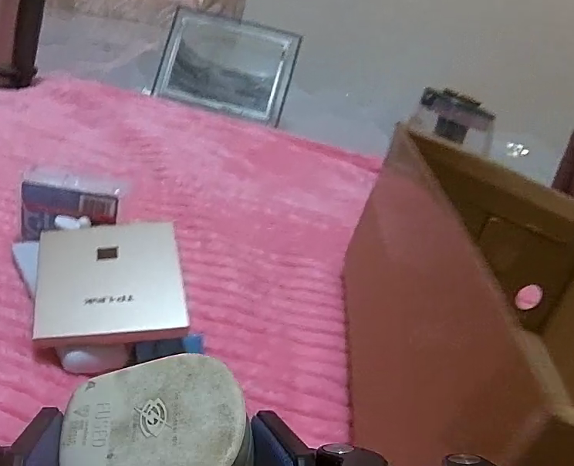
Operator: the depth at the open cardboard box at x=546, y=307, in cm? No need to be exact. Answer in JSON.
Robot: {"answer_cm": 50}
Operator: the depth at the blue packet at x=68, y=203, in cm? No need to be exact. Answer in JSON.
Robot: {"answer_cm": 40}
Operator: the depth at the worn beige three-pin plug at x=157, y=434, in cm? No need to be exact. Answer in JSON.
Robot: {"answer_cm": 12}
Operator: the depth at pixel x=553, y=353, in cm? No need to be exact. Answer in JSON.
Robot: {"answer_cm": 47}
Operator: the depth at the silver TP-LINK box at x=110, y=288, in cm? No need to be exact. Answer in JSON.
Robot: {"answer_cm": 32}
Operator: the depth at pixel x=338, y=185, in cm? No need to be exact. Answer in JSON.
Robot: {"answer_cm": 71}
